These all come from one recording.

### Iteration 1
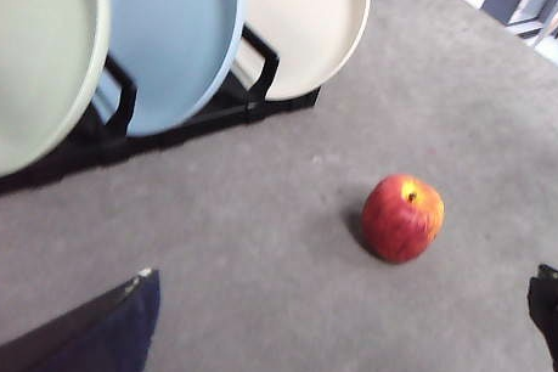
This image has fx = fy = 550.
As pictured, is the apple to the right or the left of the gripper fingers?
right
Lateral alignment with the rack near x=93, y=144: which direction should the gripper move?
left
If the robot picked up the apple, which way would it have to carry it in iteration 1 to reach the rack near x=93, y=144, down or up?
up

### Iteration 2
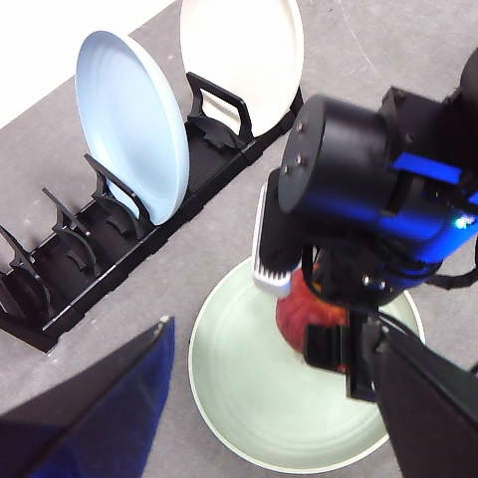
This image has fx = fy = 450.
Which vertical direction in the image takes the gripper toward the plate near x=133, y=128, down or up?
up
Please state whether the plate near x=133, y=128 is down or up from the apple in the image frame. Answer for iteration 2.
up
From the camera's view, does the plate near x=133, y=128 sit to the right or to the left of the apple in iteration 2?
left
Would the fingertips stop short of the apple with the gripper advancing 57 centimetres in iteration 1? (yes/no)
No
